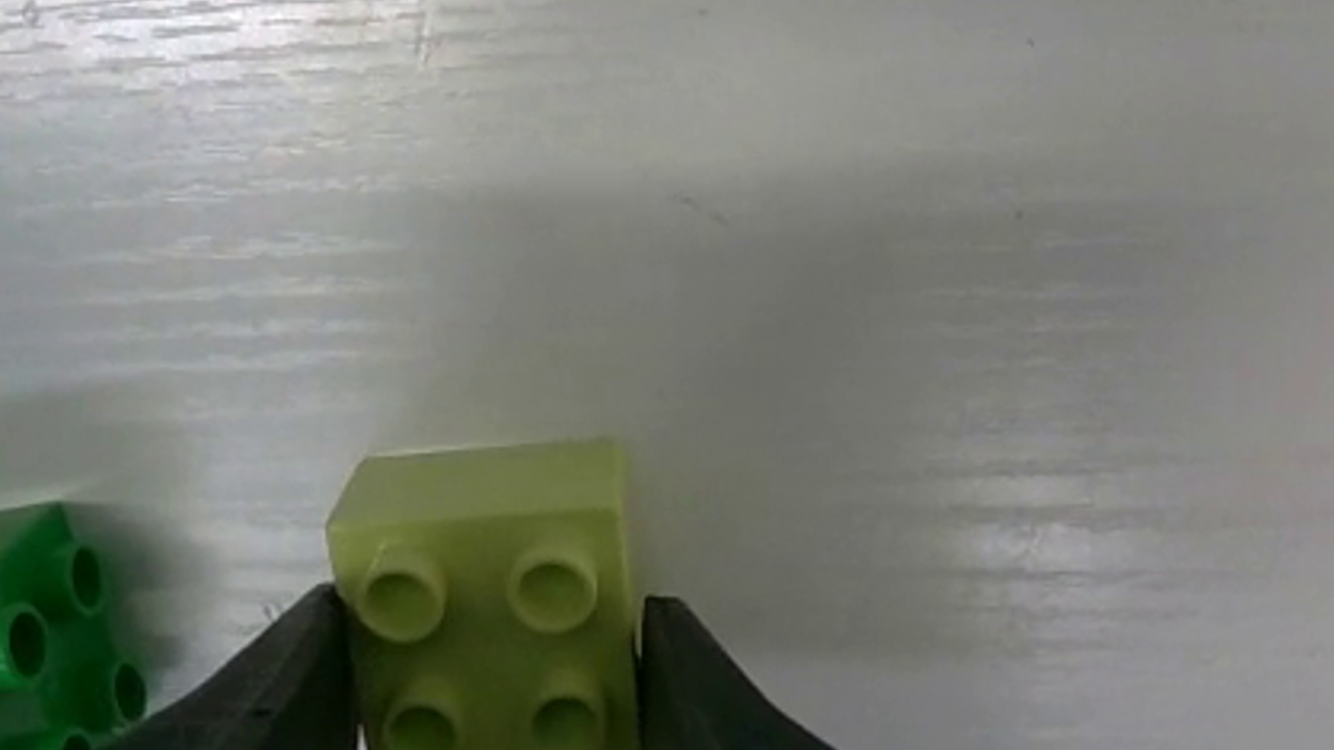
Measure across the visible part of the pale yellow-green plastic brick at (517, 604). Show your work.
Real span ≈ 2.9 cm
Endpoints: (354, 618), (637, 595)
Span in the image = √((637 - 354)² + (618 - 595)²) = 284 px
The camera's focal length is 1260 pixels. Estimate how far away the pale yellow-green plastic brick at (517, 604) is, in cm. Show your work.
Distance = focal length × real span / span in the image = 1260 × 2.9 / 284 = 12.9 cm
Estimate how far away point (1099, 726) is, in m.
0.155
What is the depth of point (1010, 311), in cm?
13.7
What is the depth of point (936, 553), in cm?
14.8
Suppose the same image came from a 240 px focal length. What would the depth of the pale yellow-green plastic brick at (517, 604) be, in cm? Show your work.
Distance = focal length × real span / span in the image = 240 × 2.9 / 284 = 2.5 cm
